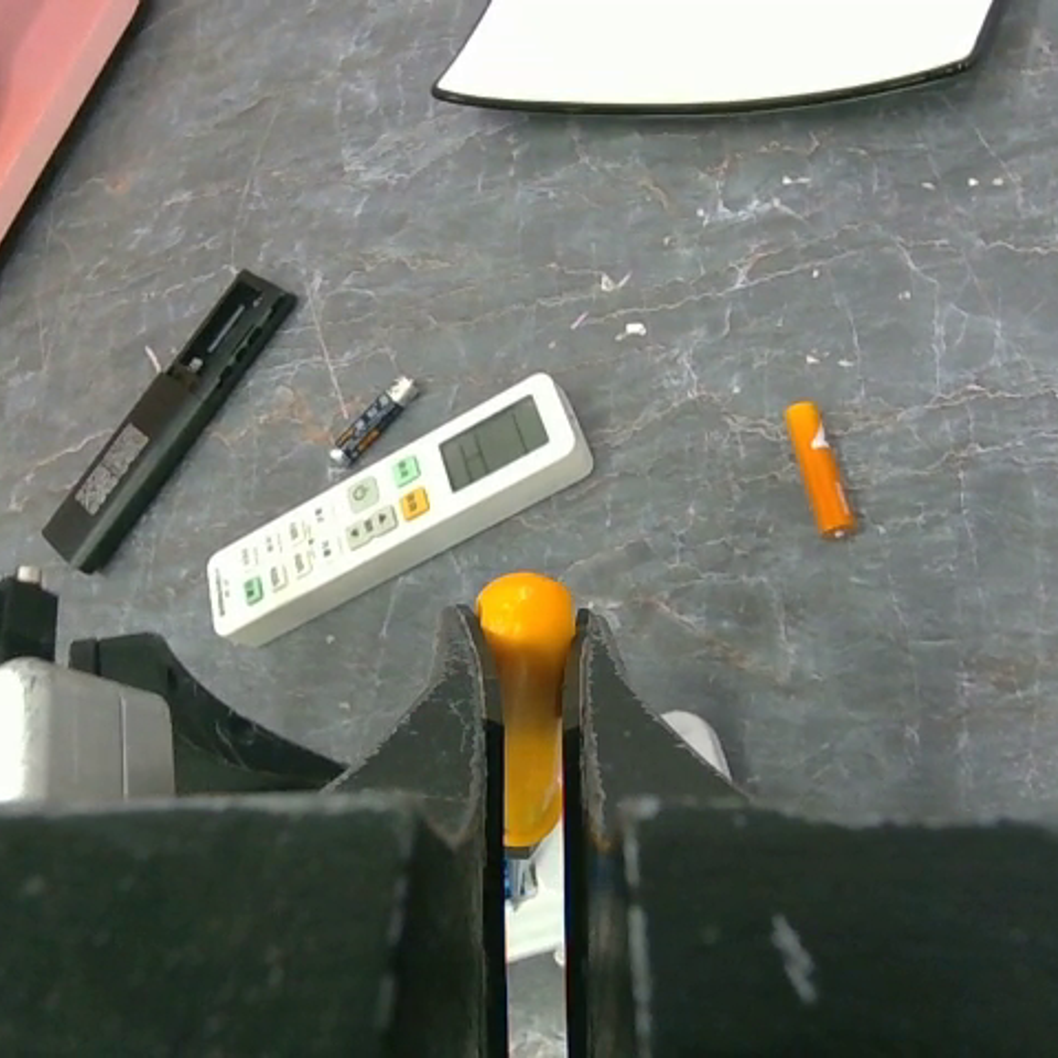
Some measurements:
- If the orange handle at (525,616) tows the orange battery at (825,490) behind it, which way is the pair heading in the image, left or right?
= left
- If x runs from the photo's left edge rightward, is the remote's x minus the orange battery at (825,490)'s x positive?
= no
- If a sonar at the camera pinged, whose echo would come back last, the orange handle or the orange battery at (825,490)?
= the orange battery
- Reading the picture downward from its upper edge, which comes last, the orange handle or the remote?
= the orange handle
